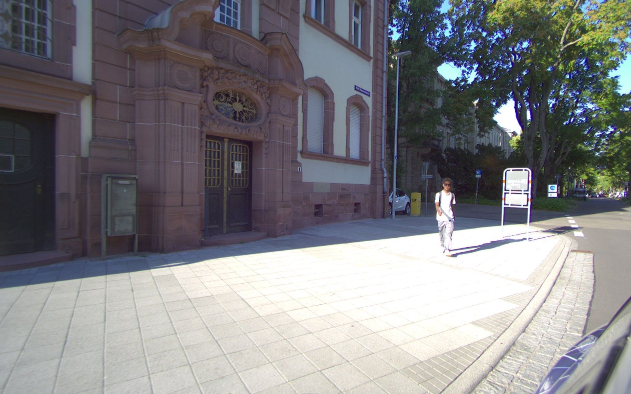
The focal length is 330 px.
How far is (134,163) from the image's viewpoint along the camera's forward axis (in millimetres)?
6500

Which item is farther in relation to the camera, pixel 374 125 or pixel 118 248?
pixel 374 125

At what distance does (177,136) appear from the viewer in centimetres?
663

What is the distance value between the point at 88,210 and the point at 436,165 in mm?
39964

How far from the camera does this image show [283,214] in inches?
352

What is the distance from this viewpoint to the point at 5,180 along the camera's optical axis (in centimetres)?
538

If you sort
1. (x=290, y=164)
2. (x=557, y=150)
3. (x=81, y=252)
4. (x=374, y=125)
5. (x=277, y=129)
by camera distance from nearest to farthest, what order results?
(x=81, y=252) < (x=277, y=129) < (x=290, y=164) < (x=374, y=125) < (x=557, y=150)

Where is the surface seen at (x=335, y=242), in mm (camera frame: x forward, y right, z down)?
(8169, 597, 1180)

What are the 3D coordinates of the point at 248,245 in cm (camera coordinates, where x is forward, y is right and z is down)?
(743, -142, 115)

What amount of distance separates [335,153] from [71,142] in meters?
8.03

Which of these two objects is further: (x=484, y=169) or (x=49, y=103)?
(x=484, y=169)

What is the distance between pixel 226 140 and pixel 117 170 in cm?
266

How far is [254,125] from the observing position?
8.06 m

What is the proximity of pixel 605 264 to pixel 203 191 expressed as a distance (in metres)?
8.88

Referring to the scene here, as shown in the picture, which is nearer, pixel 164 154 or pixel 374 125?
pixel 164 154

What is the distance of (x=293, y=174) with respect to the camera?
33.1ft

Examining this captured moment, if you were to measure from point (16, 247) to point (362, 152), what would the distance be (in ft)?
37.3

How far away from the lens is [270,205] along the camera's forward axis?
8669 millimetres

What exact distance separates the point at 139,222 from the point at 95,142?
1.62m

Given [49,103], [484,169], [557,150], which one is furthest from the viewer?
[557,150]

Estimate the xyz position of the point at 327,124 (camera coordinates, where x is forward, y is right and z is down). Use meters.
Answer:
(11.89, 0.60, -2.42)

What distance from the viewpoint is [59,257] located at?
5.50 metres

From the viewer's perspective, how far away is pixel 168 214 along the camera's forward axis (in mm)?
6459
